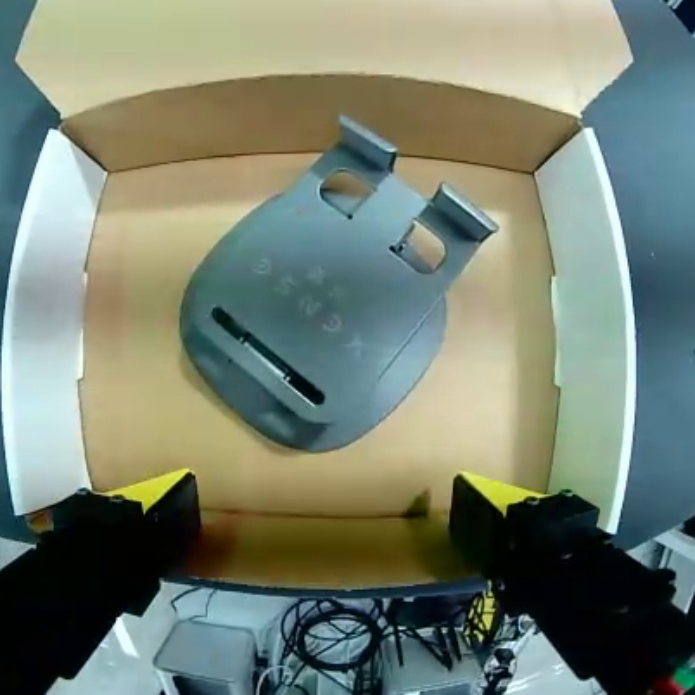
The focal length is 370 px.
width of the dark grey metal phone stand: 7.3 cm.
the open cardboard box observed depth: 10.6 cm.
